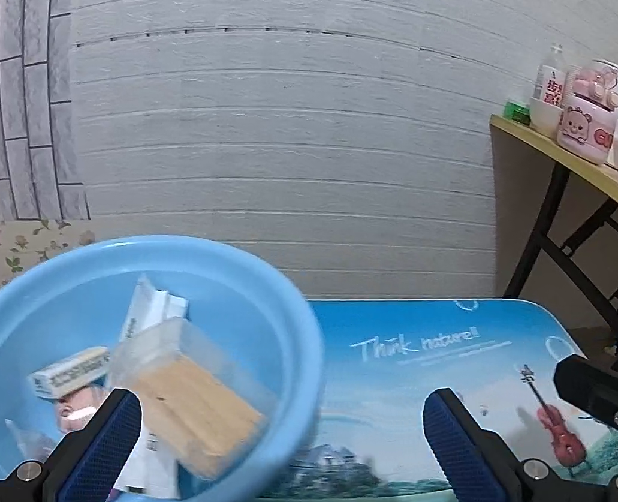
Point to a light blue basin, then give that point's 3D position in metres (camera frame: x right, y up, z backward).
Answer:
(2, 325), at (-0.232, -0.050, -0.203)

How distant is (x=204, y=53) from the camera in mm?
609

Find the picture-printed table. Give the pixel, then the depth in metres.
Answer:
[403, 363], 0.333 metres

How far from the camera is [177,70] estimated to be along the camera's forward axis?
2.028 ft

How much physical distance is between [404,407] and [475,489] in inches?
9.25

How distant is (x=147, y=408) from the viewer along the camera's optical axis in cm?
18.1

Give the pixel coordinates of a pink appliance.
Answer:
(588, 123)

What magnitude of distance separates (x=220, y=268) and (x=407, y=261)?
2.303 ft

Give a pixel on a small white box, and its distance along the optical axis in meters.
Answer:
(72, 376), 0.218 meters

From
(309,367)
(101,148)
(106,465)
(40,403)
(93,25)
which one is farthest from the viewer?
(101,148)

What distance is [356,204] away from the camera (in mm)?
818

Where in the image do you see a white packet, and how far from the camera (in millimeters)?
(154, 309), 277 millimeters

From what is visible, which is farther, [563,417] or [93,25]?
[93,25]

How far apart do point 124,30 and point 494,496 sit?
0.79 m

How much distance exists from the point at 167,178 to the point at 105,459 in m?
0.73

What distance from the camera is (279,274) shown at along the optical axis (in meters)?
0.27

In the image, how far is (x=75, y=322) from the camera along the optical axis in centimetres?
26.7

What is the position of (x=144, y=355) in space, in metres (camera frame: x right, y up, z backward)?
(-0.110, -0.069, -0.221)

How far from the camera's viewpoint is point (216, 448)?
17.3cm

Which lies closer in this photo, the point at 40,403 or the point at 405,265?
the point at 40,403

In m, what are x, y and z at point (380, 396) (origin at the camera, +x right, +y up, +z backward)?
(0.064, -0.123, -0.296)

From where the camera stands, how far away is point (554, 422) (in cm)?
27.4
